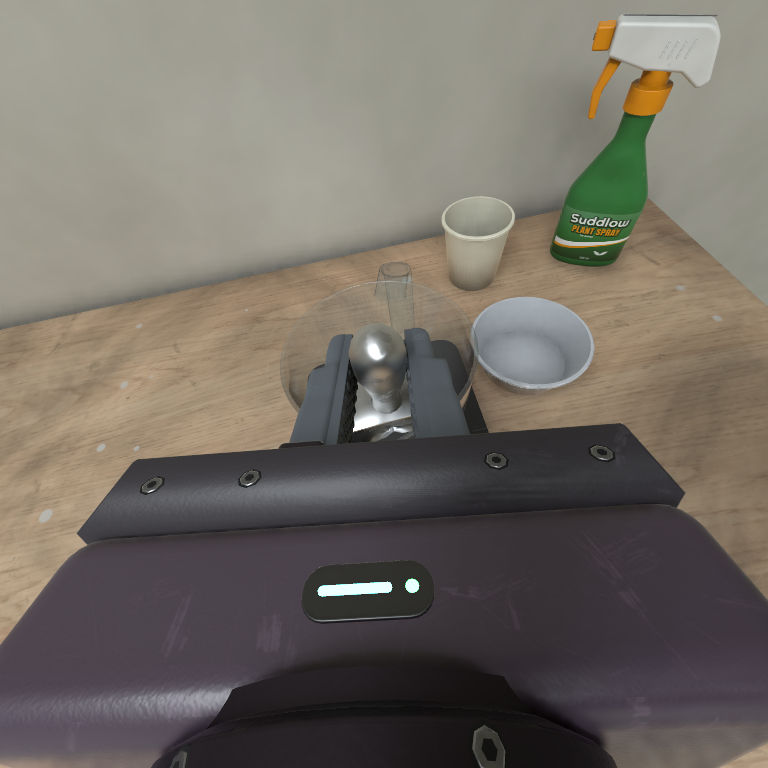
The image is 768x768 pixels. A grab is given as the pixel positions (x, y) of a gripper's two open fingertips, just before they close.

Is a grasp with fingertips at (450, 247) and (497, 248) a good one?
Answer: No

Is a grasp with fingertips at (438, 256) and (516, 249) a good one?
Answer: Yes

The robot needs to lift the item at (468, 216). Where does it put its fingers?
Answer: [[437, 239], [514, 240]]

